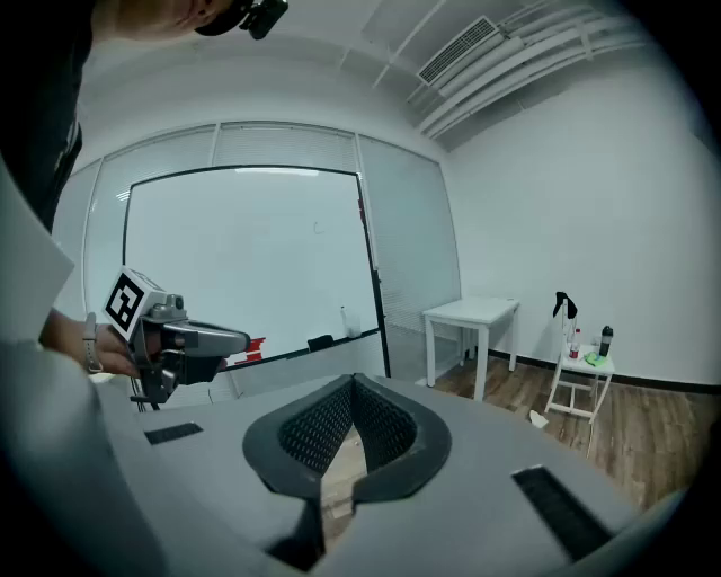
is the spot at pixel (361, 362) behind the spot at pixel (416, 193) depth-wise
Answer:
nope
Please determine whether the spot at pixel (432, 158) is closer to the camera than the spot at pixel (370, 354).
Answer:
nope
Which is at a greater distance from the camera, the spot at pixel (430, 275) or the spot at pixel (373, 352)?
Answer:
the spot at pixel (430, 275)
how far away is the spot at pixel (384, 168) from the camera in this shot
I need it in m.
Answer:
1.29 m
